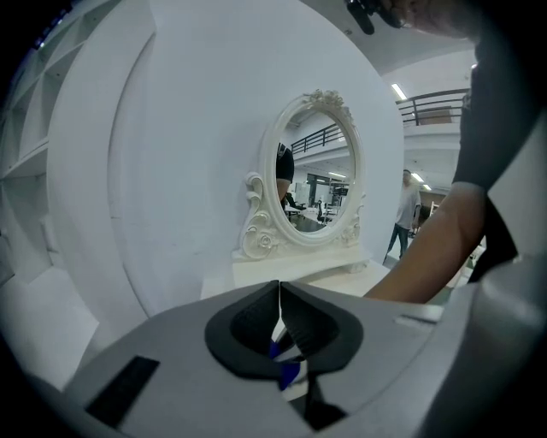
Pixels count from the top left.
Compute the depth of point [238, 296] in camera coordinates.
about 7.7 cm
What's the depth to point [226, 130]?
about 37.3 cm
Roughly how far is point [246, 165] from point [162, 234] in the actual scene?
about 39.9 cm
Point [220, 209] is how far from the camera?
about 43.8 cm
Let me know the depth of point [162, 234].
about 38.2 cm
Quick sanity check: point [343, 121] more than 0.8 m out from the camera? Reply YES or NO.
NO
